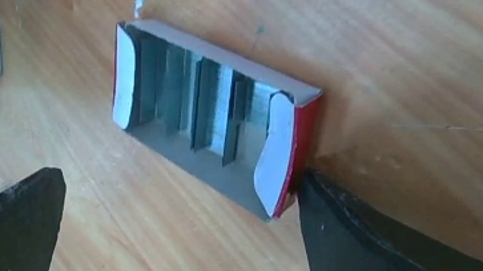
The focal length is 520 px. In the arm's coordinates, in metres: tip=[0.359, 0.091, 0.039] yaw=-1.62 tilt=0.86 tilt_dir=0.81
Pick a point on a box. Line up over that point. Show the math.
Box: pixel (225, 117)
Spot straight below the gripper: (213, 165)
Error right in the picture ≈ 0.002 m
Error up in the picture ≈ 0.016 m
Picture right, in the arm's axes = (cos(yaw), sin(yaw)) = (cos(-1.62), sin(-1.62)) = (-0.049, -0.999)
Picture up, in the arm's axes = (-sin(yaw), cos(yaw)) = (0.999, -0.049)
Move = error right * picture right + error up * picture up = 0.002 * (-0.049, -0.999) + 0.016 * (0.999, -0.049) = (0.016, -0.003) m
Target = tip + move = (0.359, 0.091) + (0.016, -0.003) = (0.375, 0.088) m
Length of the move = sqrt(0.016^2 + (-0.003)^2) = 0.016 m
Lined up already (within 0.02 m)? 0.016 < 0.02, so yes
